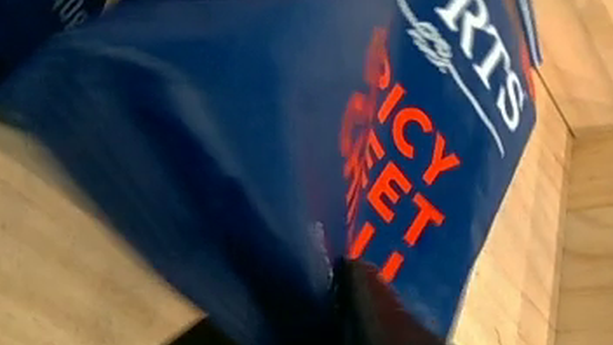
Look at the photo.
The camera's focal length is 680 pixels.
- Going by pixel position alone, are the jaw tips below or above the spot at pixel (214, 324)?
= above
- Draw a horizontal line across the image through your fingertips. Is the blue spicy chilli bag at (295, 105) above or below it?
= above
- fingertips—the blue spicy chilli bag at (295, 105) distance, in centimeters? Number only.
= 4.7
